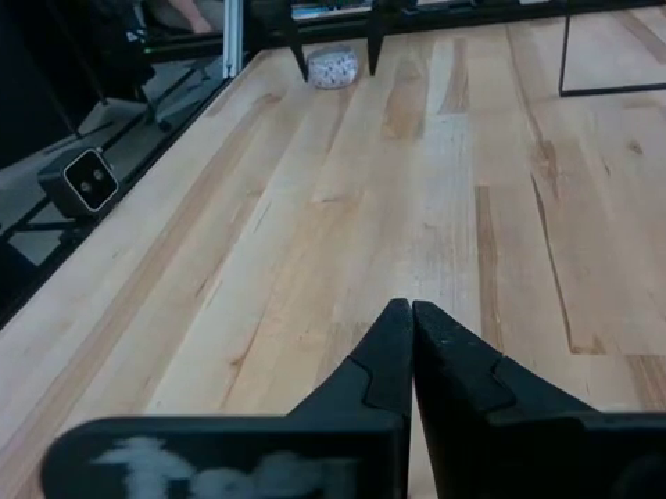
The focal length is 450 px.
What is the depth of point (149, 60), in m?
0.763
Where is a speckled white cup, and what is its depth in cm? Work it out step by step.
Position in the image: (333, 60)
Edge pixels: (310, 71), (356, 64)
Apparent size = sqrt((356 - 310)**2 + (71 - 64)**2) = 47 px
Actual size ~ 5.6 cm
Distance from the camera = focal length * actual size / apparent size = 450 * 5.6 / 47 = 53.6 cm
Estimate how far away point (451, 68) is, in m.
0.540
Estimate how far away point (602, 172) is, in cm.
34.2
